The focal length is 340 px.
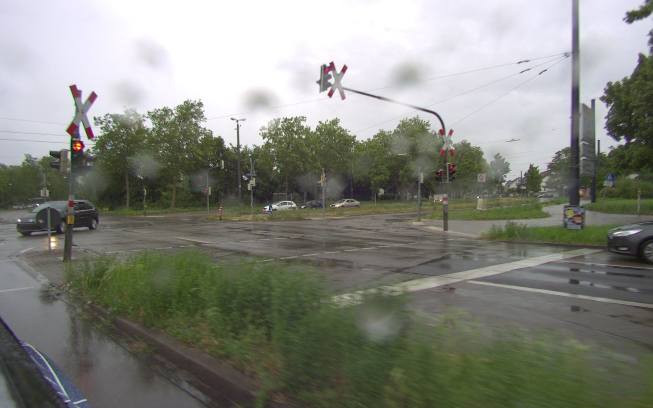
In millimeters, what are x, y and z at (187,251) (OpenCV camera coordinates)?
(-4122, 1438, 10411)

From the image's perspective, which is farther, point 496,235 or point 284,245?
point 496,235

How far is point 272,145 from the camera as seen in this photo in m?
47.7

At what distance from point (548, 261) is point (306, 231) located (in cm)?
989

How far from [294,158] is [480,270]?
27759 millimetres

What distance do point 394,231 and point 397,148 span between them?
170 feet

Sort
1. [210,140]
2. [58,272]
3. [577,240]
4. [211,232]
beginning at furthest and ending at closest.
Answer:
1. [210,140]
2. [211,232]
3. [577,240]
4. [58,272]

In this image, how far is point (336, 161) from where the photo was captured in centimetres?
5198

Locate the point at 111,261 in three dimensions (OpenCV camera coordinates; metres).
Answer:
(-5.46, 1.49, 8.81)

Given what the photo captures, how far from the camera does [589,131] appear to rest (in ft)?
42.3

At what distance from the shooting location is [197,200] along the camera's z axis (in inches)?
2157

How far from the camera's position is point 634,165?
2836cm

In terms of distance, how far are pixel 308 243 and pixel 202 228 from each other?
9.30 meters

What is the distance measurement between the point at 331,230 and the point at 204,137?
111 feet

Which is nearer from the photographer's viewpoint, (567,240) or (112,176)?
(567,240)

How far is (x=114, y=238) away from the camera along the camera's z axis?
45.5 ft

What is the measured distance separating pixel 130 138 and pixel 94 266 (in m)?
46.2

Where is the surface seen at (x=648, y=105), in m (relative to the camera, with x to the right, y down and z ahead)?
(22.60, -6.55, 23.49)

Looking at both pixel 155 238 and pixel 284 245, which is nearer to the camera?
pixel 284 245

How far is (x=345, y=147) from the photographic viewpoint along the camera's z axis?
53.8m

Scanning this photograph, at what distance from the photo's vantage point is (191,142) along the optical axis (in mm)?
43972

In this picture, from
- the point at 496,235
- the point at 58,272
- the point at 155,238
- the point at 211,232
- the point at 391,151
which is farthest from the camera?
the point at 391,151

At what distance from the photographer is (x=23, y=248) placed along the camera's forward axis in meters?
11.2
